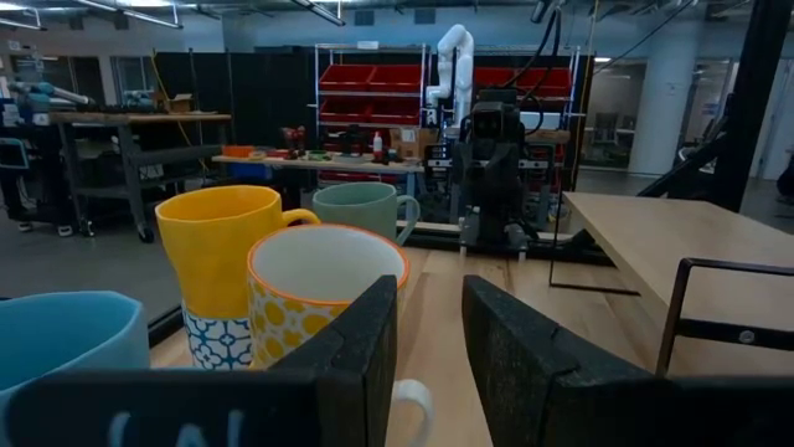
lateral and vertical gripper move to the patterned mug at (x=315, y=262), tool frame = left 6.0 cm; down 4.5 cm
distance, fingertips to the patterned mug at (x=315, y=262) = 14.1 cm
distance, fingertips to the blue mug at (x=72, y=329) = 15.1 cm
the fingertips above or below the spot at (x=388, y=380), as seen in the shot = above
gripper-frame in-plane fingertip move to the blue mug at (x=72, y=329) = left 14.1 cm; down 3.7 cm
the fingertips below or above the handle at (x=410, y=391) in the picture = above
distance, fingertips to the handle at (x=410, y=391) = 15.7 cm
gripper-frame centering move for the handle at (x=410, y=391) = left 0.4 cm; down 12.1 cm
